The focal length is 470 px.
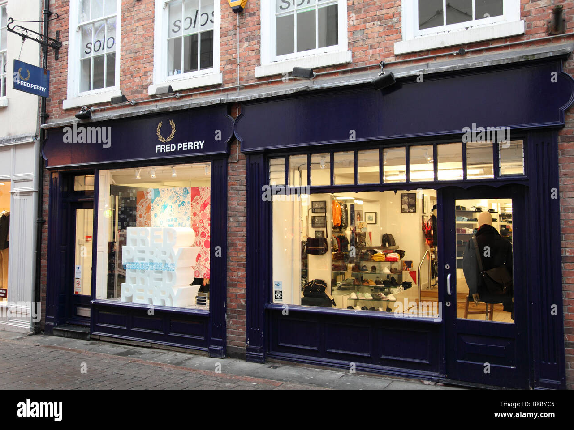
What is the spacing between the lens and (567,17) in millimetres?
5563

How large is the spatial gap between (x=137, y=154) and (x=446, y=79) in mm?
5328

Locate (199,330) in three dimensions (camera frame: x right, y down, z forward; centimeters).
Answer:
(-145, 193, 781)

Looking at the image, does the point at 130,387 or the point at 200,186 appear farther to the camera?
the point at 200,186

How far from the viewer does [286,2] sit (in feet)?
24.6

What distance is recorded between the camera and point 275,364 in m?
7.16

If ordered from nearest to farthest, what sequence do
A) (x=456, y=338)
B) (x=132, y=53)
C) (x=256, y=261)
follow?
(x=456, y=338), (x=256, y=261), (x=132, y=53)

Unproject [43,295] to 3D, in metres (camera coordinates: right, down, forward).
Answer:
(-5.00, 1.65, 9.67)

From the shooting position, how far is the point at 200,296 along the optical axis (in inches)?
319

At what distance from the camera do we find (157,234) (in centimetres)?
851

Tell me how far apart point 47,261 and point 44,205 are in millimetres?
1198

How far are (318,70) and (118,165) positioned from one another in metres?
4.19

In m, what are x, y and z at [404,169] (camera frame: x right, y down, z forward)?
(1.60, -0.62, 6.41)

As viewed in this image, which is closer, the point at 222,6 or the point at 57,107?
the point at 222,6

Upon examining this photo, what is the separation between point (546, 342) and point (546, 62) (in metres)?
3.27

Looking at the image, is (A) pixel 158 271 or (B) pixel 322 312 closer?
(B) pixel 322 312

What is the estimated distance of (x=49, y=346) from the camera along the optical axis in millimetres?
8576

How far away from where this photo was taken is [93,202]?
30.9ft

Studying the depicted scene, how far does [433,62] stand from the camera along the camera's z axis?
6220 mm

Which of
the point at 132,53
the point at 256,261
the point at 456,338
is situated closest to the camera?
the point at 456,338

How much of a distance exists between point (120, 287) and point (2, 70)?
5906 millimetres

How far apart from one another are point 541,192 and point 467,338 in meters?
2.02

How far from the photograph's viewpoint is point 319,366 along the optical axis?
685 centimetres
